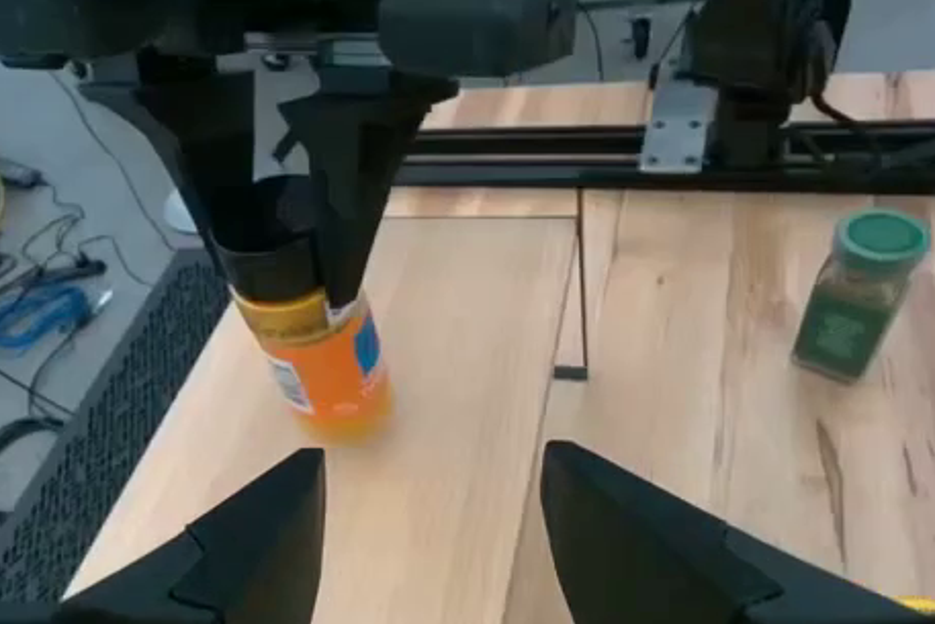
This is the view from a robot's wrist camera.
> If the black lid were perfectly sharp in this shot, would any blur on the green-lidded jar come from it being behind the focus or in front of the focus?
behind the focus
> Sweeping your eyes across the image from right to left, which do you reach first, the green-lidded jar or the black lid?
the green-lidded jar
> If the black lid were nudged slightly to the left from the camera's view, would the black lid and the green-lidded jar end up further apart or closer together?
further apart
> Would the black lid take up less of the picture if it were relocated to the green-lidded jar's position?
yes
